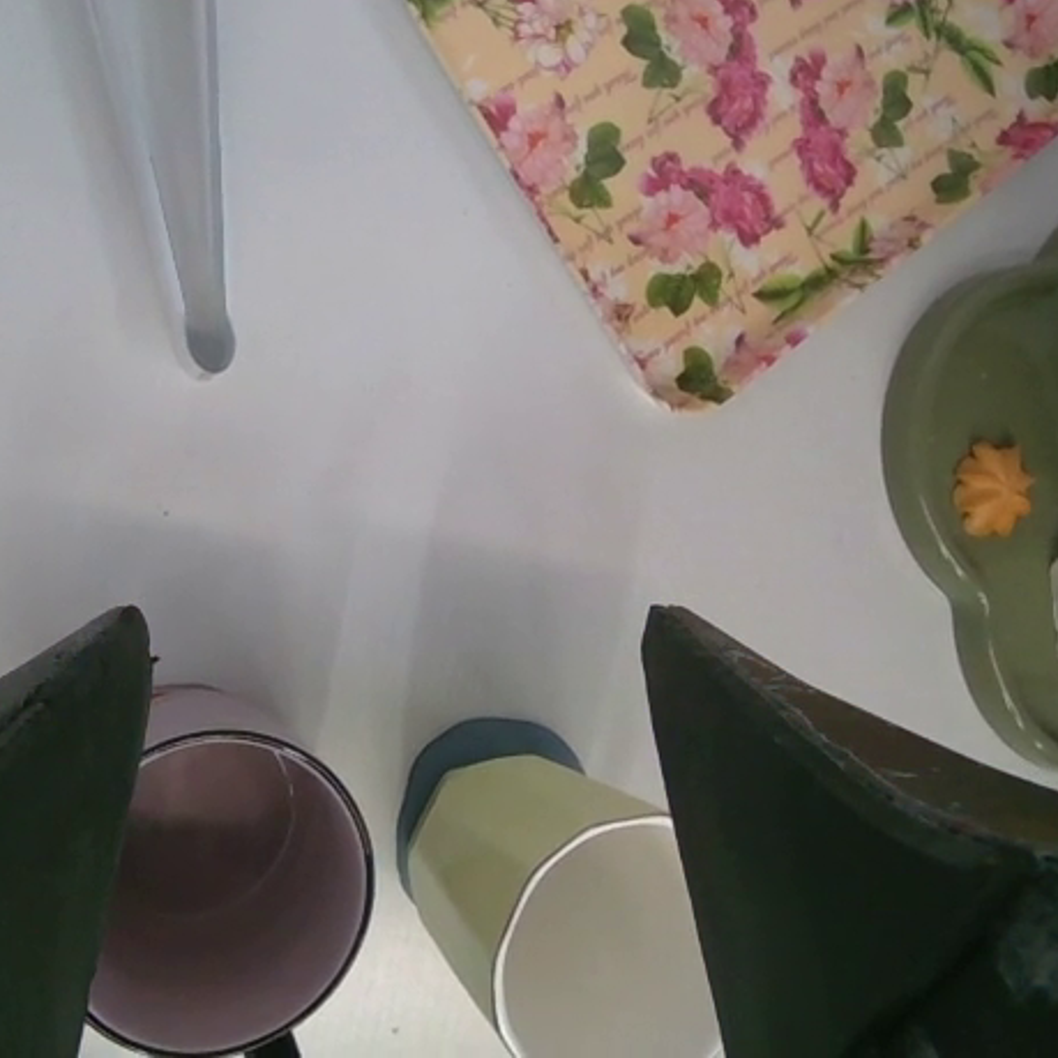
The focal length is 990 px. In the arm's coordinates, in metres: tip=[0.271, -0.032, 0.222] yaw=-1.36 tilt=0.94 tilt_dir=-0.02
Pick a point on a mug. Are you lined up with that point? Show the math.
Mug: pixel (243, 890)
Going straight down, the gripper lands at: (225, 572)
Gap right in the picture ≈ 0.003 m
Gap up in the picture ≈ -0.108 m
Picture right, in the arm's axes = (cos(yaw), sin(yaw)) = (cos(-1.36), sin(-1.36)) = (0.209, -0.978)
Picture up, in the arm's axes = (-sin(yaw), cos(yaw)) = (0.978, 0.209)
Move = gap right × picture right + gap up × picture up = 0.003 × (0.209, -0.978) + (-0.108) × (0.978, 0.209) = (-0.105, -0.026) m
New position = tip + move = (0.271, -0.032) + (-0.105, -0.026) = (0.166, -0.058) m
Length of the move = √((-0.105)² + (-0.026)²) = 0.108 m
Lined up (within 0.02 m)? 0.108 ≥ 0.02, so no
